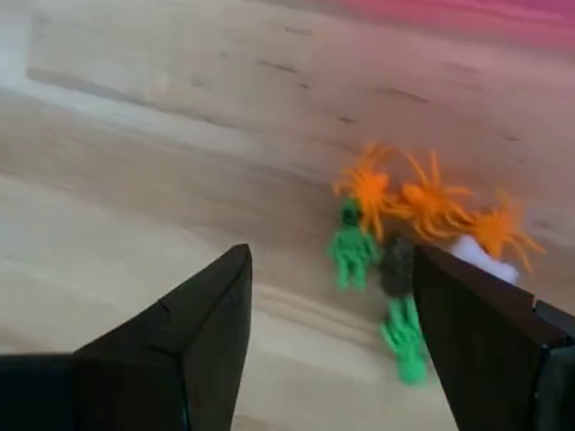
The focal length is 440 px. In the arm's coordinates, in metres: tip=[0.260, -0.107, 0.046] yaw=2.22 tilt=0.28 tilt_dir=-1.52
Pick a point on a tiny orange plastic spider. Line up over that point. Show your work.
Tiny orange plastic spider: at (365, 185)
Where the gripper would land: (358, 212)
Offset right in the image ≈ 0.002 m
Offset up in the image ≈ 0.009 m
Image right, in the arm's axes = (cos(yaw), sin(yaw)) = (cos(2.22), sin(2.22)) = (-0.605, 0.797)
Image up, in the arm's axes = (-sin(yaw), cos(yaw)) = (-0.797, -0.605)
Move = offset right × image right + offset up × image up = 0.002 × (-0.605, 0.797) + 0.009 × (-0.797, -0.605) = (-0.008, -0.004) m
New position = tip + move = (0.260, -0.107) + (-0.008, -0.004) = (0.252, -0.111) m
Distance to move = √((-0.008)² + (-0.004)²) = 0.009 m
Lined up before the move (within 0.02 m)? 0.009 < 0.02, so yes
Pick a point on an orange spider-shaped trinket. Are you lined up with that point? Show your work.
Orange spider-shaped trinket: at (494, 229)
Where the gripper would land: (358, 212)
Offset right in the image ≈ 0.046 m
Offset up in the image ≈ -0.004 m
Image right, in the arm's axes = (cos(yaw), sin(yaw)) = (cos(2.22), sin(2.22)) = (-0.605, 0.797)
Image up, in the arm's axes = (-sin(yaw), cos(yaw)) = (-0.797, -0.605)
Move = offset right × image right + offset up × image up = 0.046 × (-0.605, 0.797) + (-0.004) × (-0.797, -0.605) = (-0.025, 0.039) m
New position = tip + move = (0.260, -0.107) + (-0.025, 0.039) = (0.235, -0.068) m
Distance to move = √((-0.025)² + 0.039²) = 0.046 m
Lined up (within 0.02 m)? 0.046 ≥ 0.02, so no
